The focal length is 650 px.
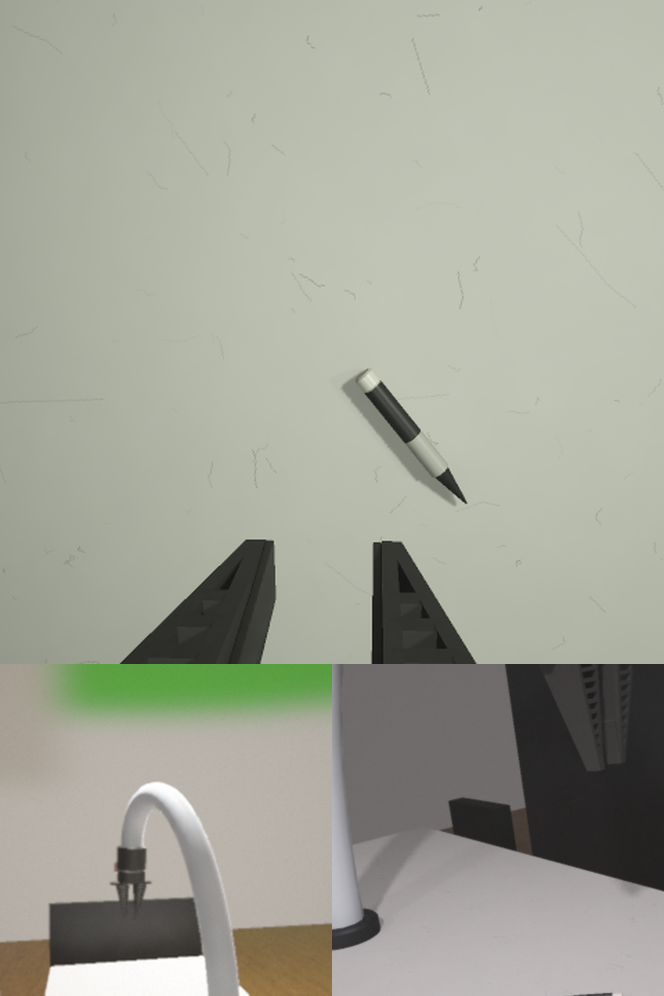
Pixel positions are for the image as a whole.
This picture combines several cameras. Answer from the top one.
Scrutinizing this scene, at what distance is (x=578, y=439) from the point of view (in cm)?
32.2

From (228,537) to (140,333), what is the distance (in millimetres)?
118

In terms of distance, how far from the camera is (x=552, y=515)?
1.087 feet

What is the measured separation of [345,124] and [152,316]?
5.29 inches

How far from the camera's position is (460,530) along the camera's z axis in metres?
0.337

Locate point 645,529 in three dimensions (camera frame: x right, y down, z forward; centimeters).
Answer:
(16.2, 10.2, 32.8)

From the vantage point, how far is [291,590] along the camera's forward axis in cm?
35.3

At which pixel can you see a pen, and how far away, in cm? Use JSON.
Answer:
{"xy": [406, 431], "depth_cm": 31.9}

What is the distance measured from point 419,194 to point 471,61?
0.064 metres

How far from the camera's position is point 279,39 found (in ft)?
0.982

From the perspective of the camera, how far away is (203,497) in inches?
13.66

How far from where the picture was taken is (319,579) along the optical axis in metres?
0.350

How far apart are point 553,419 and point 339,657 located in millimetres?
177

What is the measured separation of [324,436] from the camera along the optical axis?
334mm

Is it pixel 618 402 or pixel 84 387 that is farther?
pixel 84 387

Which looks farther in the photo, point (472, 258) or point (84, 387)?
point (84, 387)

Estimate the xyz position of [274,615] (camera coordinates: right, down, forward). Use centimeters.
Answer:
(-3.1, 15.5, 35.6)
